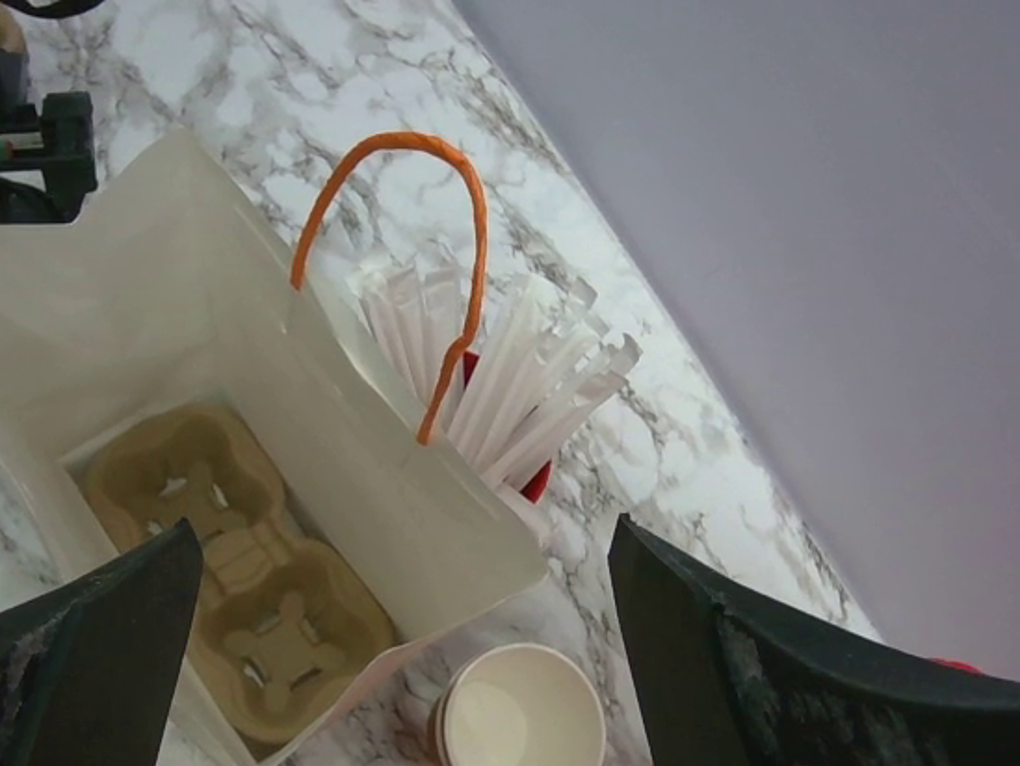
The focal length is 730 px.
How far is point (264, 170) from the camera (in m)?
0.602
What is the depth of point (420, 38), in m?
0.701
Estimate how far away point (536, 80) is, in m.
0.686
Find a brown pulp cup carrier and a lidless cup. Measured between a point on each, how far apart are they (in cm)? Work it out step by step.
Brown pulp cup carrier: at (233, 549), depth ≈ 43.2 cm
Lidless cup: at (521, 729), depth ≈ 45.5 cm
Offset in the image plane ≈ 20.9 cm
Depth offset = 45.5 − 43.2 = 2.3 cm
Distance = √(offset in the image plane² + depth offset²) = √(20.9² + 2.3²) = 21.0 cm
